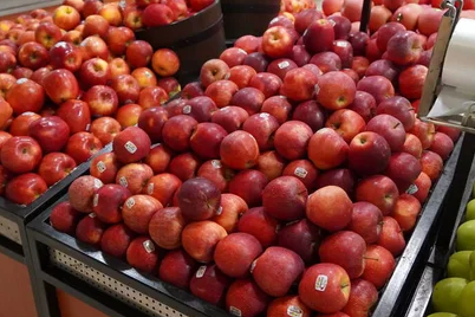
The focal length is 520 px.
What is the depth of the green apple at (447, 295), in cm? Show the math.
Endpoints: (454, 277), (454, 313)
Physical size ≈ 8.5 cm
Size in pixels = 313 - 277 = 36 px
Depth = focal length · physical size / size in pixels = 520 · 8.5 / 36 = 122.8 cm
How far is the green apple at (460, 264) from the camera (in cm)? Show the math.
Endpoints: (460, 250), (460, 277)
Physical size ≈ 6.8 cm
Size in pixels = 277 - 250 = 27 px
Depth = focal length · physical size / size in pixels = 520 · 6.8 / 27 = 131.0 cm
